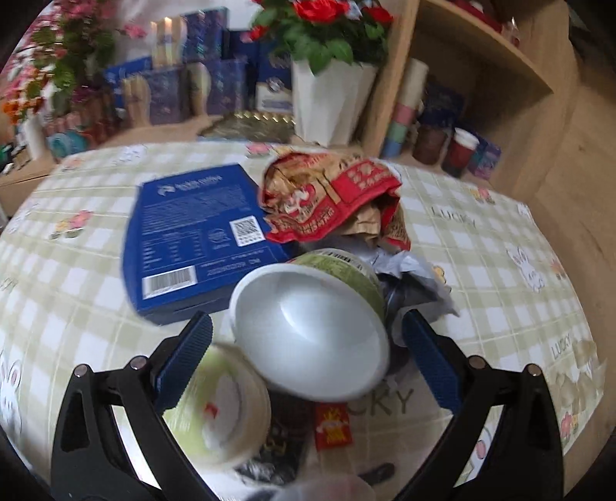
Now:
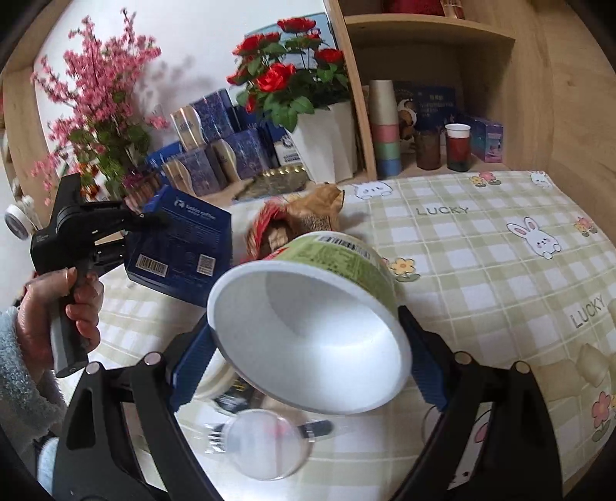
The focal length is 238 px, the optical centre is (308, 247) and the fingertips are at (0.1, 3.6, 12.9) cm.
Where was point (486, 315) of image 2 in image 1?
[503, 338]
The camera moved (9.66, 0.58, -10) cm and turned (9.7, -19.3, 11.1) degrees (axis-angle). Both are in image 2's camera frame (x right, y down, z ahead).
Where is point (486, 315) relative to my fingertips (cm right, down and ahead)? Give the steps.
Same point in image 1: (503, 338)
Lens distortion: too large to triangulate
Depth ~ 18.0 cm
Right of the camera ~ 17.7 cm
Down from the camera ~ 6.8 cm
Offset = (right, down, depth) - fingertips = (17.7, 6.8, 18.0) - (0.1, 3.6, 12.9) = (17.6, 3.2, 5.1) cm
Would the fingertips close on that exact spot? no
